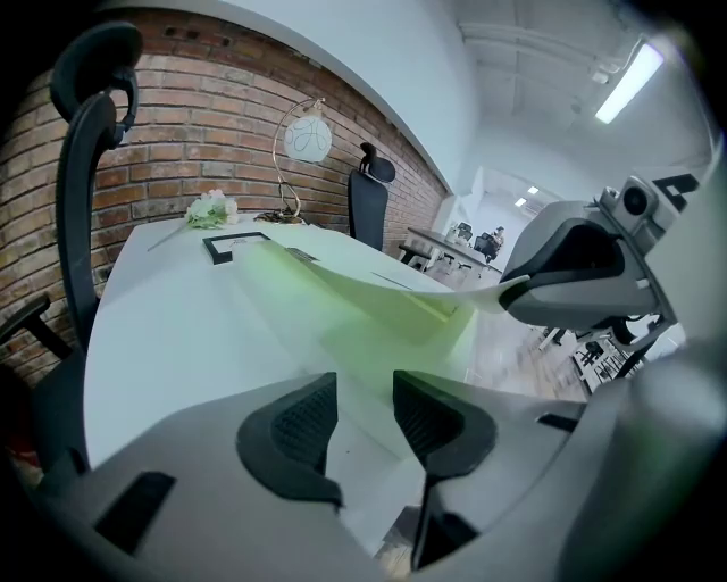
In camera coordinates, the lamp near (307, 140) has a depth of thirty-four centimetres.
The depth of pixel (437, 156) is one hundred twenty-nine centimetres.
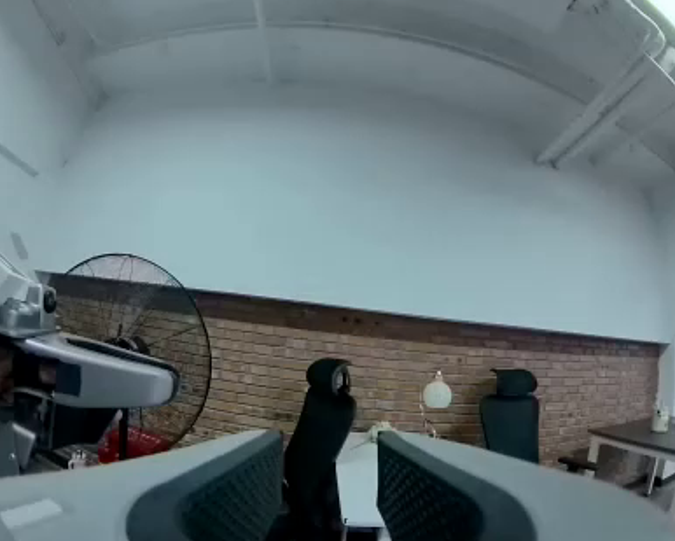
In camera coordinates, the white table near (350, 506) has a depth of fifty-seven centimetres.
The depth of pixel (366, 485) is seventy centimetres.
